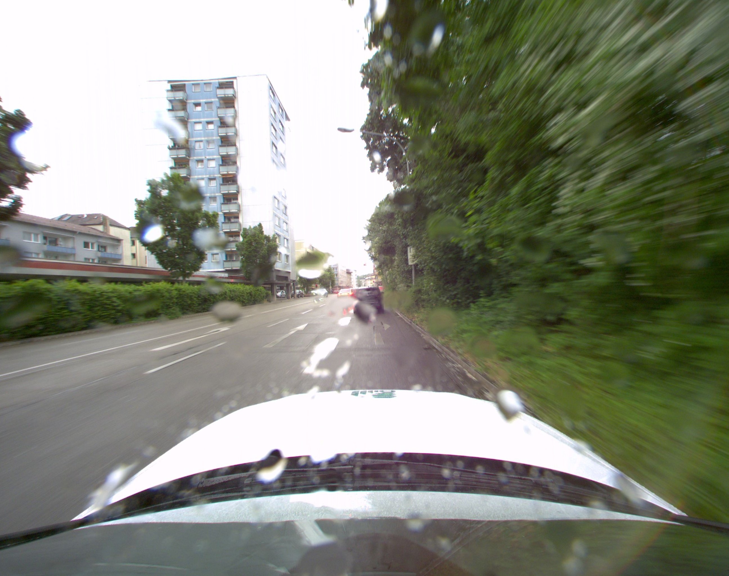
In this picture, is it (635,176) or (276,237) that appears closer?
(635,176)

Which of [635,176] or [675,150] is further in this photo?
[635,176]

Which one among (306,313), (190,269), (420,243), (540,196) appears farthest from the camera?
(190,269)

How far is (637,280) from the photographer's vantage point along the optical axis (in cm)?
268

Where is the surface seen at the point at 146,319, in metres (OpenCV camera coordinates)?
(-13.92, 2.01, 17.02)

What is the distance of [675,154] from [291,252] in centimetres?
4980

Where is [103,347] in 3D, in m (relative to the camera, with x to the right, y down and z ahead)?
(-7.76, 1.76, 7.95)

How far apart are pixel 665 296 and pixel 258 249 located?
3631cm

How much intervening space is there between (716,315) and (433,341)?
5.29 meters

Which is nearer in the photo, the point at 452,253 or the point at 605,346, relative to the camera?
the point at 605,346

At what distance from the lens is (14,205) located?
11020 millimetres

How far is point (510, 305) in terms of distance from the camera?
4687 mm

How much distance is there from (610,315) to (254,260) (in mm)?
36650

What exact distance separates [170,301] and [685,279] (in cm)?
2316

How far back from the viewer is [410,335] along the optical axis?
27.9ft

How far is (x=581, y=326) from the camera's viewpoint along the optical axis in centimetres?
308

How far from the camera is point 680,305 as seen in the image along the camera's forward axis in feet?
7.02

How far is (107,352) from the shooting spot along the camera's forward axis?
284 inches

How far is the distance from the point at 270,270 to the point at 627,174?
41.2m

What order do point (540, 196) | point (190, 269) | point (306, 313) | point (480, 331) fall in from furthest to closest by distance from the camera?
1. point (190, 269)
2. point (306, 313)
3. point (480, 331)
4. point (540, 196)

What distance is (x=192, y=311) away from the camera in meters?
21.3

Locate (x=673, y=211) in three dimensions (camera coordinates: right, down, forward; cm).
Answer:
(213, -52, 192)

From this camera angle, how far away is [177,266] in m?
21.6
